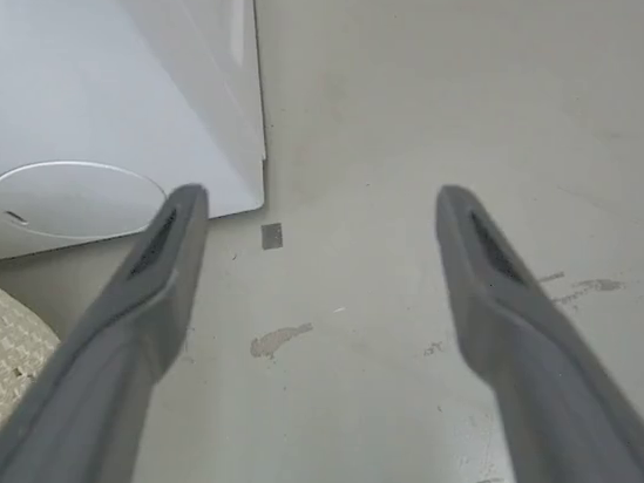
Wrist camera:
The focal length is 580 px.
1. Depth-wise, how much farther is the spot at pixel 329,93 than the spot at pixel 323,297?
68 mm.
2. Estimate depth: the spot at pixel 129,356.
75 mm.
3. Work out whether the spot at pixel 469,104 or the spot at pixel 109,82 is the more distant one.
The spot at pixel 469,104.
